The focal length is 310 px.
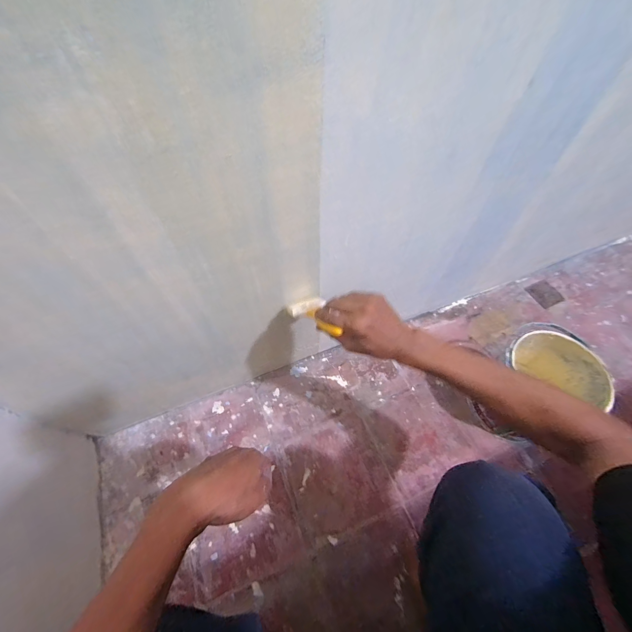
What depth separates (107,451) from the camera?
0.641m

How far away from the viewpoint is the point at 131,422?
0.664 m

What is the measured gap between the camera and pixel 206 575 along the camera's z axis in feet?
1.763

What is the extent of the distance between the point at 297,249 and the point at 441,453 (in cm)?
53.0

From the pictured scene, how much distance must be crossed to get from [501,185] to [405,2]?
346 millimetres

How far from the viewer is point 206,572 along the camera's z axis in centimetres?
53.9

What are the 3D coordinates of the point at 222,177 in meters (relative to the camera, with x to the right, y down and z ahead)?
(-0.096, -0.143, 0.317)

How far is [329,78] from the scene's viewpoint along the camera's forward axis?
285 millimetres

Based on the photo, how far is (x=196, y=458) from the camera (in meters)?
0.640

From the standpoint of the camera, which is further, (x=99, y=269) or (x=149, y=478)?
(x=149, y=478)

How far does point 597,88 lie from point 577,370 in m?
0.480

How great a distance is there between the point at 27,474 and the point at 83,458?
0.399 ft

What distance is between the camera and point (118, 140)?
0.842 feet

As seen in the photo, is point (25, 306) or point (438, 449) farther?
point (438, 449)

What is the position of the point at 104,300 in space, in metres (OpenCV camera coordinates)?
(-0.259, -0.019, 0.377)

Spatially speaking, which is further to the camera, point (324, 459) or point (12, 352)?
point (324, 459)

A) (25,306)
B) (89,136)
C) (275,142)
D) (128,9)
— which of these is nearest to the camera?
(128,9)

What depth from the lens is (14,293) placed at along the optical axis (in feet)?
1.054

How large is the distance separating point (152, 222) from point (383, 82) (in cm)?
27.7

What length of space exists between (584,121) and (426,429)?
610mm

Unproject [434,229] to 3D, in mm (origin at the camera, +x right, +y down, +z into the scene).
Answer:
(210, -153, 543)

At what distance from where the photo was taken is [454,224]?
553 mm

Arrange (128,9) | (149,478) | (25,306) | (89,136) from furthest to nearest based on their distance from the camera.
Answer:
1. (149,478)
2. (25,306)
3. (89,136)
4. (128,9)
